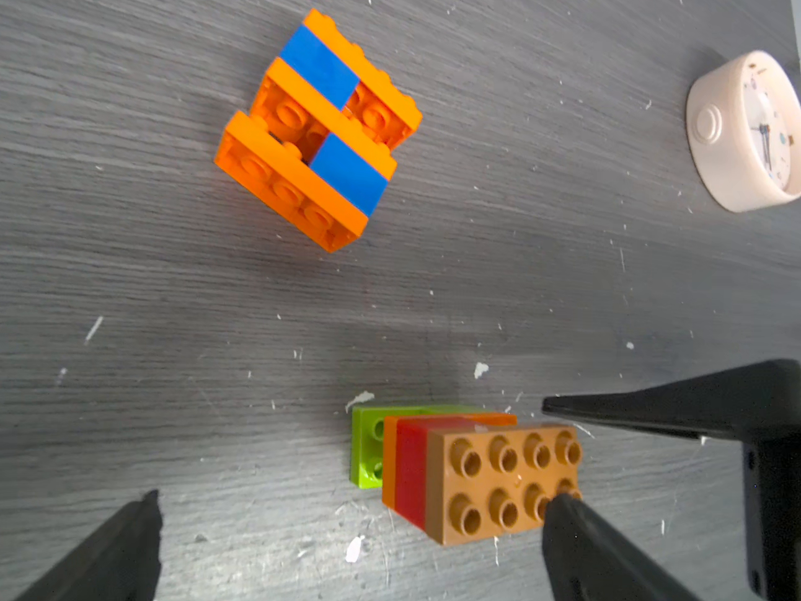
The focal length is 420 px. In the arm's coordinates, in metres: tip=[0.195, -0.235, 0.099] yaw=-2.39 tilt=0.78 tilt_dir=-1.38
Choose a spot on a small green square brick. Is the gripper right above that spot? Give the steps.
Small green square brick: pixel (369, 417)
Where the gripper would land: (245, 459)
Error right in the picture ≈ 0.053 m
Error up in the picture ≈ 0.014 m
Picture right, in the arm's axes = (cos(yaw), sin(yaw)) = (cos(-2.39), sin(-2.39)) = (-0.731, -0.683)
Picture up, in the arm's axes = (-sin(yaw), cos(yaw)) = (0.683, -0.731)
Move = error right × picture right + error up × picture up = 0.053 × (-0.731, -0.683) + 0.014 × (0.683, -0.731) = (-0.029, -0.046) m
Goal = tip + move = (0.195, -0.235) + (-0.029, -0.046) = (0.166, -0.281) m
Length of the move = √((-0.029)² + (-0.046)²) = 0.054 m
Lined up (within 0.02 m)? 0.054 ≥ 0.02, so no
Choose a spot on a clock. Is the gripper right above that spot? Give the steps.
Clock: pixel (746, 120)
Where the gripper would land: (245, 459)
Error right in the picture ≈ 0.388 m
Error up in the picture ≈ 0.218 m
Picture right, in the arm's axes = (cos(yaw), sin(yaw)) = (cos(-2.39), sin(-2.39)) = (-0.731, -0.683)
Picture up, in the arm's axes = (-sin(yaw), cos(yaw)) = (0.683, -0.731)
Move = error right × picture right + error up × picture up = 0.388 × (-0.731, -0.683) + 0.218 × (0.683, -0.731) = (-0.135, -0.424) m
Goal = tip + move = (0.195, -0.235) + (-0.135, -0.424) = (0.060, -0.659) m
Length of the move = √((-0.135)² + (-0.424)²) = 0.445 m
Lined up (within 0.02 m)? 0.445 ≥ 0.02, so no
